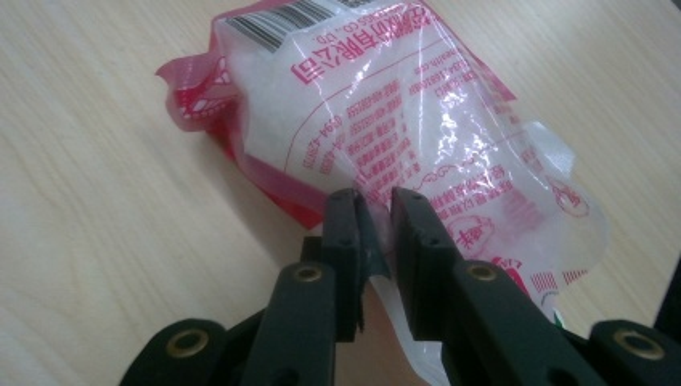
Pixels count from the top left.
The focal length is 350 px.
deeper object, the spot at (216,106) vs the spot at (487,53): spot at (487,53)
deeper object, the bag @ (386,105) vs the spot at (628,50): spot at (628,50)
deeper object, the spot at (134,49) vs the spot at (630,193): spot at (630,193)
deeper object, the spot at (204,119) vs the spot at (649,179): spot at (649,179)
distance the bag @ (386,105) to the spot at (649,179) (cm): 24.3
